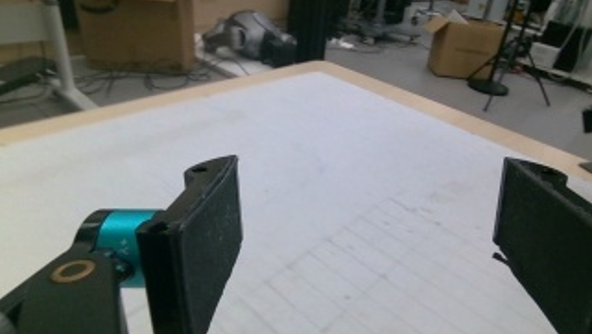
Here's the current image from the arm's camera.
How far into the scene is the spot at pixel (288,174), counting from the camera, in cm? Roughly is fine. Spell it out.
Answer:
thirty-six centimetres
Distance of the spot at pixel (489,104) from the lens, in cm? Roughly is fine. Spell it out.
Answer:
two hundred thirty-one centimetres
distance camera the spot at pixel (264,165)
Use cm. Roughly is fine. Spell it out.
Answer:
thirty-seven centimetres
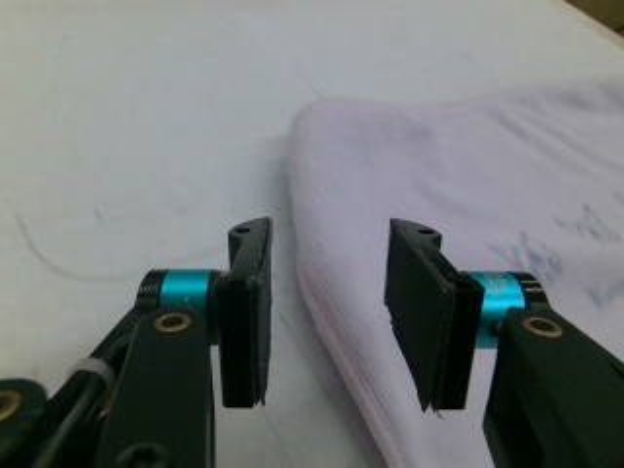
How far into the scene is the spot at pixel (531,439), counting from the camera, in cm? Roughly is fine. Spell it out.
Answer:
seven centimetres
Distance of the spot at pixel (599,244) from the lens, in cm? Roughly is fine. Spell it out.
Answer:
twenty-one centimetres
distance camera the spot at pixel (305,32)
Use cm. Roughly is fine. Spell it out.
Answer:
twenty-six centimetres
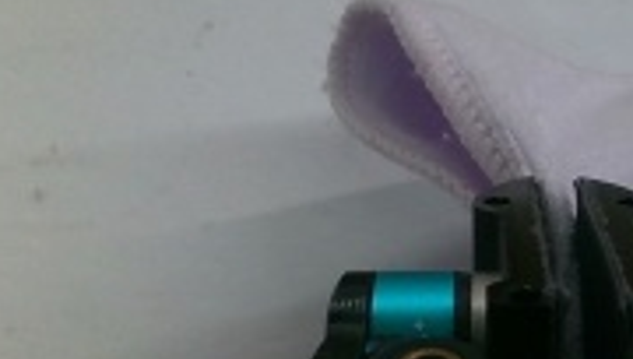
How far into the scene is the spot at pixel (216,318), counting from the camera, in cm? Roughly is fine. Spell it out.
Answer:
sixteen centimetres
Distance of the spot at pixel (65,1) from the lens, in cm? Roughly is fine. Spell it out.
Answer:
twenty centimetres
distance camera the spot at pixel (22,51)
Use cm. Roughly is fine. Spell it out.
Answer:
nineteen centimetres
